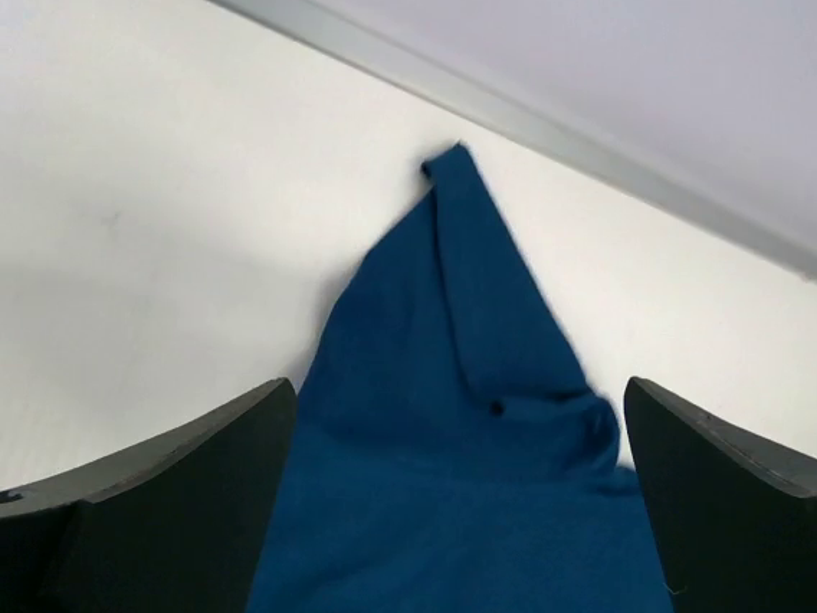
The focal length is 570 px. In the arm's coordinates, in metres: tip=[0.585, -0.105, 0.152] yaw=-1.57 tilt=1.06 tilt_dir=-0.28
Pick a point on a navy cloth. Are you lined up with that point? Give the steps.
Navy cloth: at (458, 520)
Spot straight below the gripper: (337, 390)
Gap right in the picture ≈ 0.065 m
Gap up in the picture ≈ -0.068 m
Picture right, in the arm's axes = (cos(yaw), sin(yaw)) = (cos(-1.57), sin(-1.57)) = (0.001, -1.000)
Picture up, in the arm's axes = (-sin(yaw), cos(yaw)) = (1.000, 0.001)
Move = gap right * picture right + gap up * picture up = 0.065 * (0.001, -1.000) + (-0.068) * (1.000, 0.001) = (-0.068, -0.065) m
New position = tip + move = (0.585, -0.105) + (-0.068, -0.065) = (0.517, -0.170) m
Distance to move = sqrt((-0.068)^2 + (-0.065)^2) = 0.094 m
Lined up (within 0.02 m)? 0.094 >= 0.02, so no
